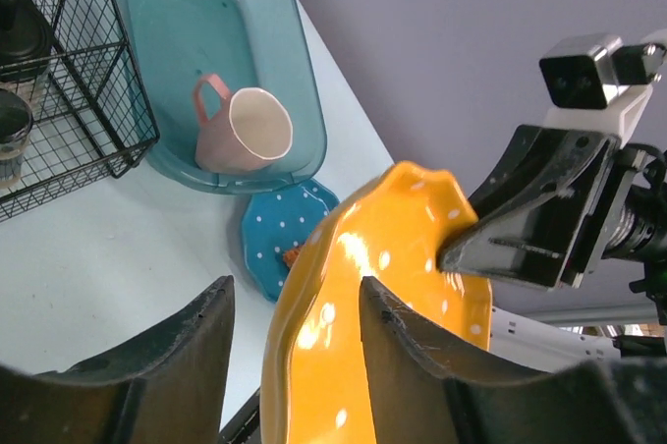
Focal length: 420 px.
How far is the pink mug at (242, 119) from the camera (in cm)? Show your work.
Real span ~ 9.1 cm
Edge pixels: (242, 88), (242, 173)
Span in the image = 173 - 88 = 85 px
Depth = focal length * real span / span in the image = 420 * 9.1 / 85 = 45.0 cm
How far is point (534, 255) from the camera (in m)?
0.27
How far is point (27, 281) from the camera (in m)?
0.39
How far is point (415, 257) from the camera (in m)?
0.24
